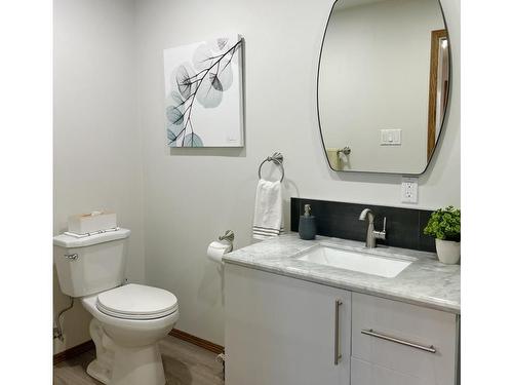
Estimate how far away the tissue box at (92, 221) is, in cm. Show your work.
Edge pixels: (67, 226), (117, 218)
Physical span ~ 30.8 cm
Span in pixels = sqrt((117 - 67)**2 + (226 - 218)**2) = 51 px
Focal length ~ 410 px
Depth = focal length * physical span / span in pixels = 410 * 30.8 / 51 = 247.6 cm
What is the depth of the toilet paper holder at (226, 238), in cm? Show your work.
Edge pixels: (231, 230), (231, 248)
Physical span ~ 11.5 cm
Span in pixels = 248 - 230 = 18 px
Depth = focal length * physical span / span in pixels = 410 * 11.5 / 18 = 261.9 cm
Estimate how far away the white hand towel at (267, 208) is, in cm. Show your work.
Edge pixels: (270, 180), (264, 238)
Physical span ~ 32.1 cm
Span in pixels = sqrt((270 - 264)**2 + (238 - 180)**2) = 58 px
Depth = focal length * physical span / span in pixels = 410 * 32.1 / 58 = 226.9 cm
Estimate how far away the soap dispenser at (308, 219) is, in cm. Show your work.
Edge pixels: (307, 203), (307, 240)
Physical span ~ 18.9 cm
Span in pixels = 240 - 203 = 37 px
Depth = focal length * physical span / span in pixels = 410 * 18.9 / 37 = 209.4 cm
